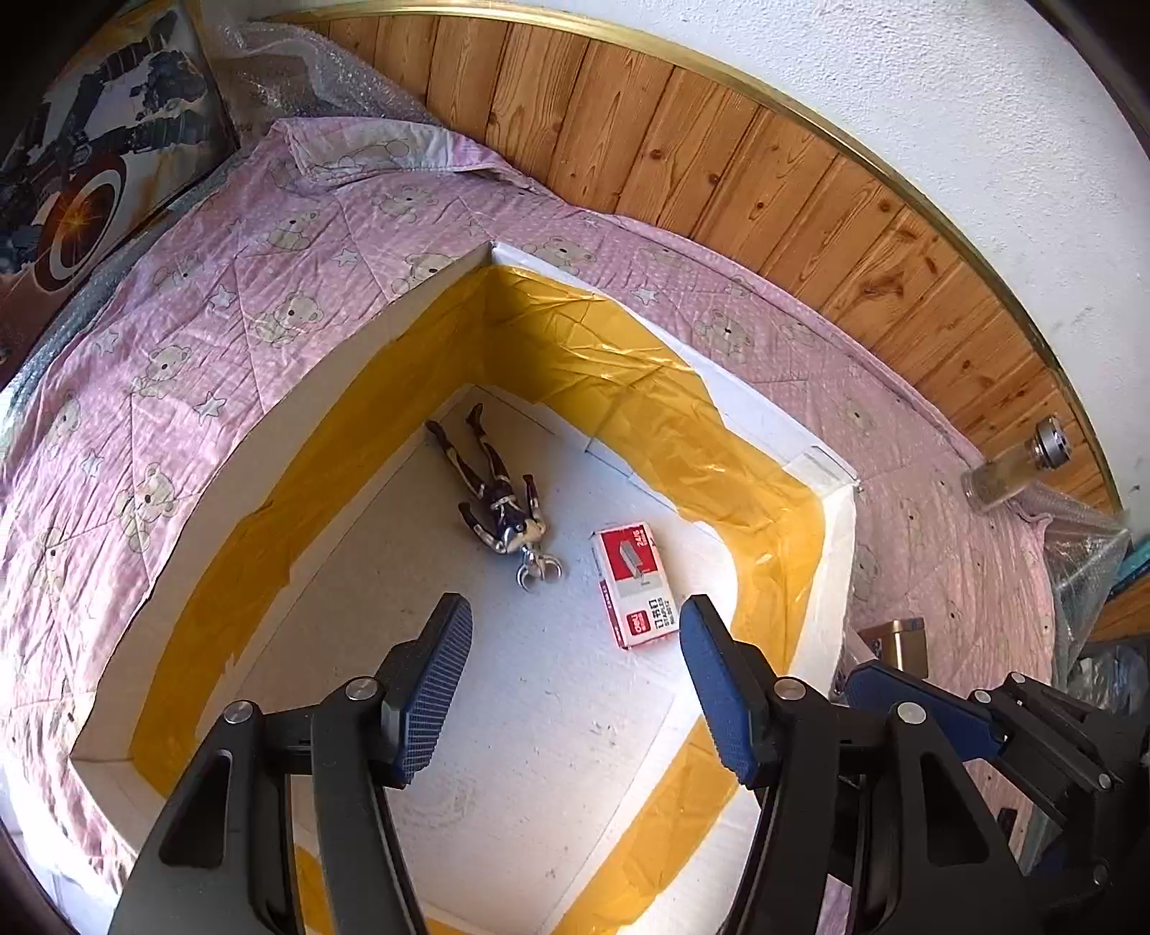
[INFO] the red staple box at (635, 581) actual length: 70 millimetres.
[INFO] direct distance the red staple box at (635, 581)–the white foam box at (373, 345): 186 millimetres.
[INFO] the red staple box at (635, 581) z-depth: 252 millimetres.
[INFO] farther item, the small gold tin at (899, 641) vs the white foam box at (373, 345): The small gold tin.
